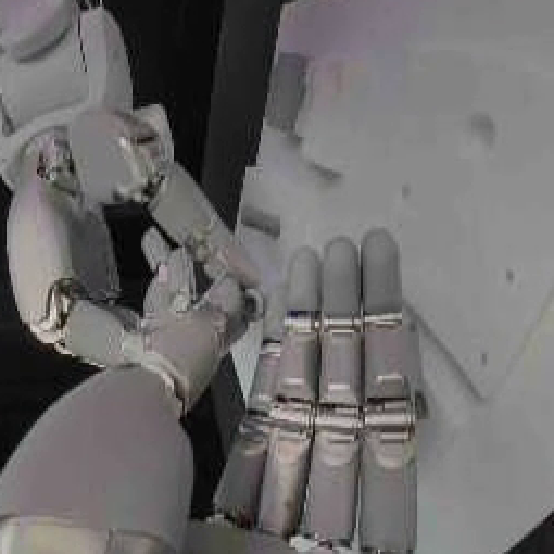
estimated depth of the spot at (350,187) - 21.7cm
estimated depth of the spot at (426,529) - 12.9cm
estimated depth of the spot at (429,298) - 15.1cm
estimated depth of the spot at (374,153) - 19.6cm
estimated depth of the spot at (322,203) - 24.7cm
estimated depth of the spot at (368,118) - 20.3cm
